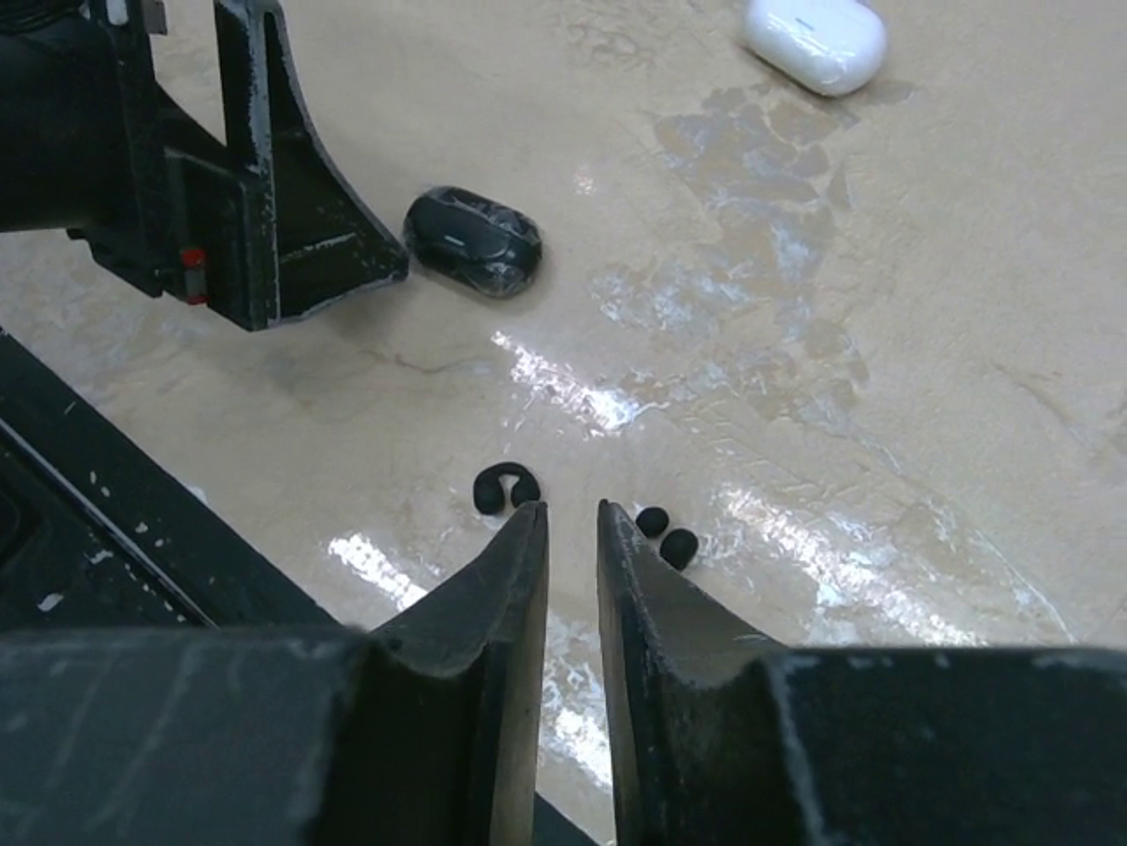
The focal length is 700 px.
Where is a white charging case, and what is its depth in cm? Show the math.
Position in the image: (828, 44)
Endpoints: (751, 48), (884, 48)
Apparent span = 884 - 751 = 133 px
Actual span ≈ 5.8 cm
Depth = focal length × actual span / apparent span = 700 × 5.8 / 133 = 30.5 cm
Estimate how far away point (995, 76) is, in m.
0.302
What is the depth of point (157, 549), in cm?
31.2
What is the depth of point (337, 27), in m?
0.376
